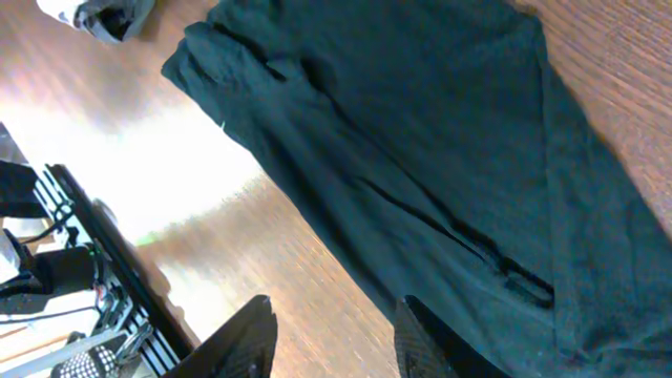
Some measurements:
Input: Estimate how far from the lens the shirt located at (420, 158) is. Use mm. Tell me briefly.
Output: Roughly 297 mm.
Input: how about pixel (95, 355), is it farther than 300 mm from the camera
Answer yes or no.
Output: Yes
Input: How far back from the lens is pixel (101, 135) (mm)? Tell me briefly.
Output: About 509 mm from the camera.
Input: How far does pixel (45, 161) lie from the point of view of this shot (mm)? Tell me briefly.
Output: Maybe 583 mm.
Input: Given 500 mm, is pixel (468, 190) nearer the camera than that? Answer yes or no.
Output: Yes
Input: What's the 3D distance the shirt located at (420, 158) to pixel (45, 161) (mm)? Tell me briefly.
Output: Roughly 641 mm.
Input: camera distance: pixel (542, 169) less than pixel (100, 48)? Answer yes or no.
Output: Yes
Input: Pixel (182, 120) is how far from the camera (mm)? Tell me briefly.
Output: Estimated at 431 mm.
